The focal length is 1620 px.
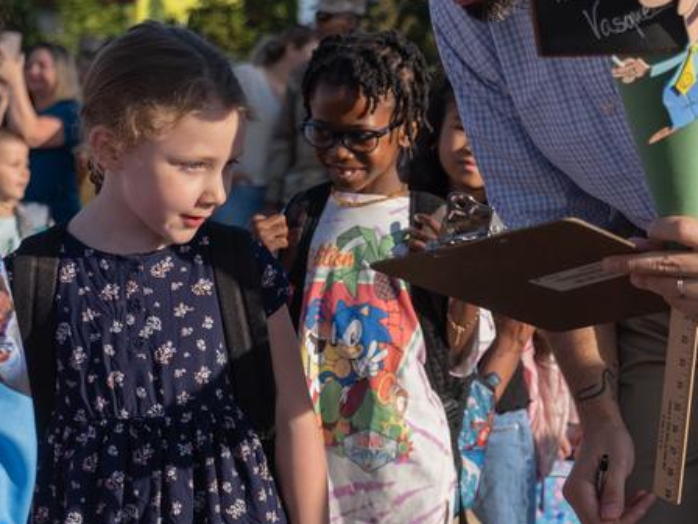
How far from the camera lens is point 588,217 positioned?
3.21 meters

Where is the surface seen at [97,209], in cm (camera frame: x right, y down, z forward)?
(-52, -11, 335)

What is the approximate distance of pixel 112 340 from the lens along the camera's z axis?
3.15 metres

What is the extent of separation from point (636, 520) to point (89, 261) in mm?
1178

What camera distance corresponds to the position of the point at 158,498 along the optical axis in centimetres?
308

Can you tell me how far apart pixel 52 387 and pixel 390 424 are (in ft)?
3.60

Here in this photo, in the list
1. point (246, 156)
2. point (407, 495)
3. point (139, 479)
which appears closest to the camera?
point (139, 479)

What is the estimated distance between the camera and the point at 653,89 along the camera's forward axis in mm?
2395

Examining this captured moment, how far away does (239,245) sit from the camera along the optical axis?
3.26 meters

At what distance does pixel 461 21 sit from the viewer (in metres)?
3.15

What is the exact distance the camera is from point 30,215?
24.6ft

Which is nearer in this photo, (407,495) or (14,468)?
(14,468)

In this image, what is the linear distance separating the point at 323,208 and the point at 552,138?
4.33 ft

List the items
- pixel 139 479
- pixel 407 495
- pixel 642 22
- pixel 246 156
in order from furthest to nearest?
1. pixel 246 156
2. pixel 407 495
3. pixel 139 479
4. pixel 642 22

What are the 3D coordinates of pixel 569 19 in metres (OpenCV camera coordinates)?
(0.32, -0.36, 2.37)

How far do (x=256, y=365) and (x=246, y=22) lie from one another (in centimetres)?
2328

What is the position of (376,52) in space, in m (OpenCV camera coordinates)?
(0.07, -0.56, 4.36)

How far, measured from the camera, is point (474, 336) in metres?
4.20

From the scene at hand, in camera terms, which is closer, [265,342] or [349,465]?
[265,342]

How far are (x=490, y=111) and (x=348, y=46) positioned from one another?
1.26 metres

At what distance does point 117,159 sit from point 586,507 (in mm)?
1154

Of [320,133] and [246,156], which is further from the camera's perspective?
[246,156]

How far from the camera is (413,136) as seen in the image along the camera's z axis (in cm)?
439
